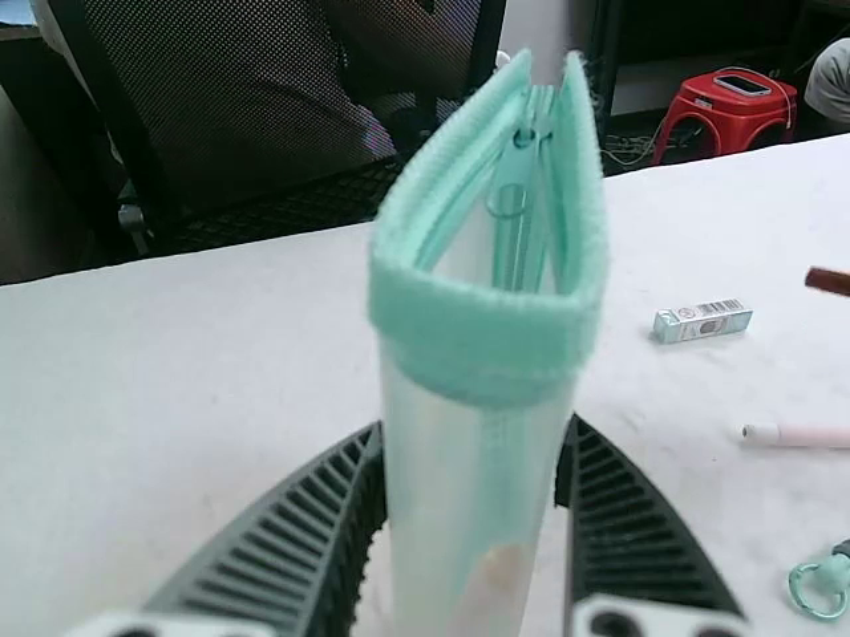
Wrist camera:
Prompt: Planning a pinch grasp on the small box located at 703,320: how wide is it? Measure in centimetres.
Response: Approx. 2.1 cm

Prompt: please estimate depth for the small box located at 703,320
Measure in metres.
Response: Approx. 0.372 m

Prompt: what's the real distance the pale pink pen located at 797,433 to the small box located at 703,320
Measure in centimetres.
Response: Approx. 8.8 cm

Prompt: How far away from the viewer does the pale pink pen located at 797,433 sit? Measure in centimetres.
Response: Approx. 30.7 cm

